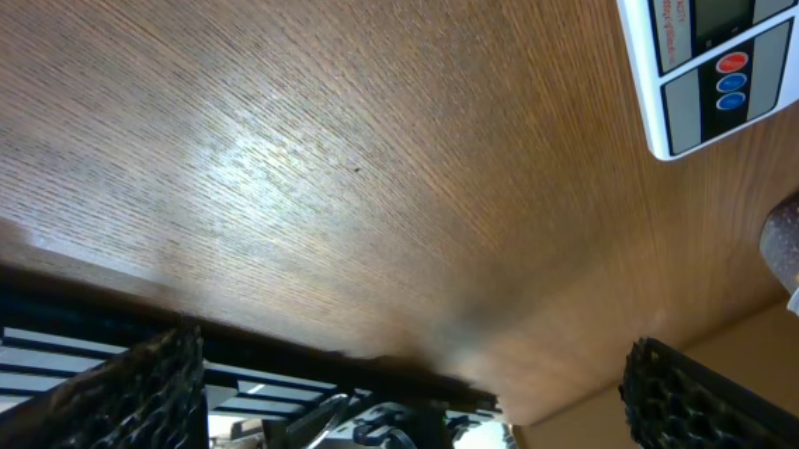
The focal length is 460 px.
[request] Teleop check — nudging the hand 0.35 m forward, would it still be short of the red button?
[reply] no
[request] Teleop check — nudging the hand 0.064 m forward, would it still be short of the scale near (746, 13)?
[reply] yes
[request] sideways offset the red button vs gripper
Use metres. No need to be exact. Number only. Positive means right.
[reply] 0.14
